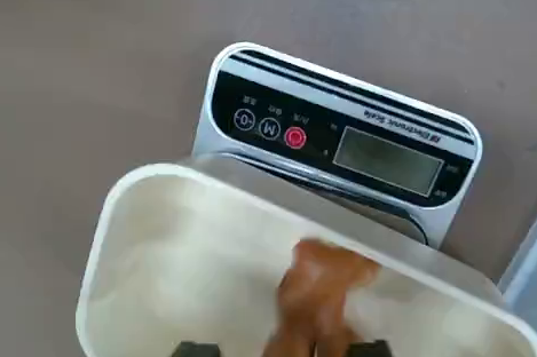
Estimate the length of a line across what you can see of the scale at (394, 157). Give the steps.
True span ≈ 14.7 cm
Edge pixels: (207, 89), (466, 189)
Apparent span = √((466 - 207)² + (189 - 89)²) = 278 px
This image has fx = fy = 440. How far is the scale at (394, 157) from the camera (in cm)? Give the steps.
Depth = focal length · true span / apparent span = 440 · 14.7 / 278 = 23.3 cm
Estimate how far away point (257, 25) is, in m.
0.235
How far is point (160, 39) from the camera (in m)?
0.244
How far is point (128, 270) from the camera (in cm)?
22.3
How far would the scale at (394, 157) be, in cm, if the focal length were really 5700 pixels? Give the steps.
Depth = focal length · true span / apparent span = 5700 · 14.7 / 278 = 301.4 cm
